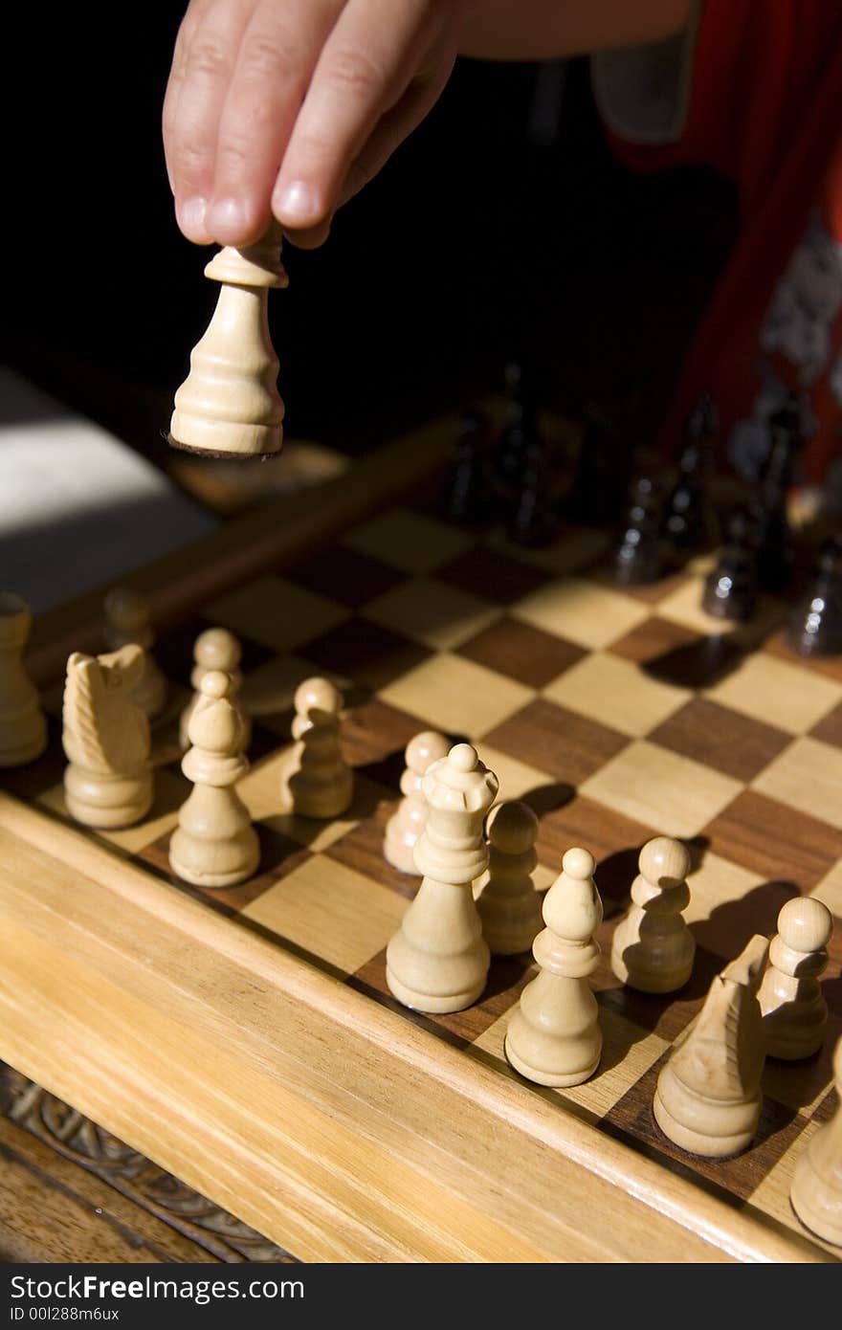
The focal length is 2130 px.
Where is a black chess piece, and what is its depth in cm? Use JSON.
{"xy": [776, 498], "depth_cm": 65.8}
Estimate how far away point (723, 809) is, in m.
0.546
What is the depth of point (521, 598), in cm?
64.4
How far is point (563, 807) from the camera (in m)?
0.542
